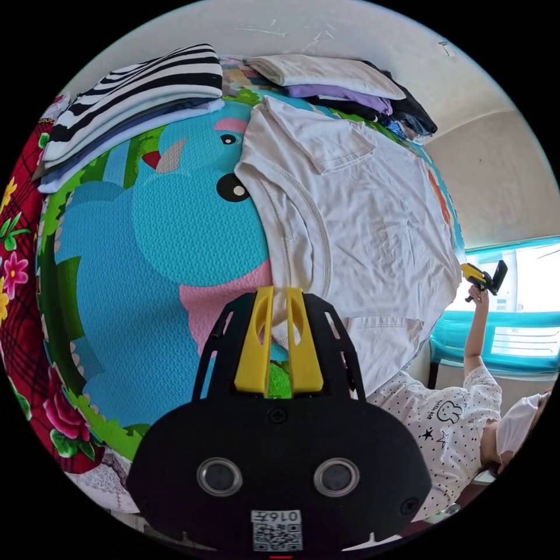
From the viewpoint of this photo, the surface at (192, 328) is 0.183 m away.
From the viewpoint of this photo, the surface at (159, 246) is 0.172 m away.
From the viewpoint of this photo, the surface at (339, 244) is 0.257 m away.
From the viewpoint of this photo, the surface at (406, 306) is 0.303 m away.
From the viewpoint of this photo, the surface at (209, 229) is 0.195 m away.
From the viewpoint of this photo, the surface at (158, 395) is 0.157 m away.
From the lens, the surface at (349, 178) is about 0.281 m away.
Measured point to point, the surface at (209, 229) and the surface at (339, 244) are 0.200 m apart.
